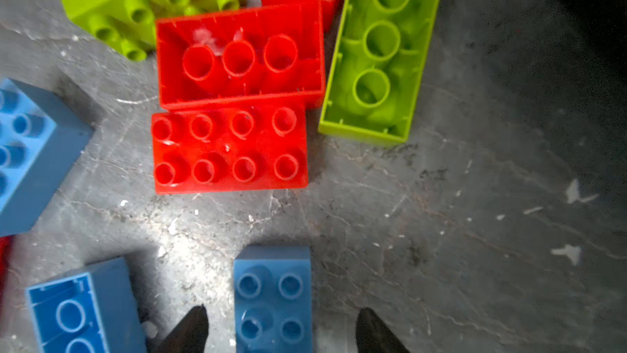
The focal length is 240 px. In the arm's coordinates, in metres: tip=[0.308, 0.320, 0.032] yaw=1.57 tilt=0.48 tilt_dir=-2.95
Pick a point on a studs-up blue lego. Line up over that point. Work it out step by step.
Studs-up blue lego: pixel (272, 272)
Where the gripper would land: (280, 317)
Gap right in the picture ≈ -0.002 m
Gap up in the picture ≈ 0.019 m
Picture right, in the arm's axes = (cos(yaw), sin(yaw)) = (cos(1.57), sin(1.57)) = (0.001, 1.000)
Picture up, in the arm's axes = (-sin(yaw), cos(yaw)) = (-1.000, 0.001)
Move = gap right × picture right + gap up × picture up = -0.002 × (0.001, 1.000) + 0.019 × (-1.000, 0.001) = (-0.019, -0.002) m
Target = tip + move = (0.308, 0.320) + (-0.019, -0.002) = (0.289, 0.318) m
Distance to move = √((-0.019)² + (-0.002)²) = 0.019 m
Already lined up (within 0.02 m)? 0.019 < 0.02, so yes
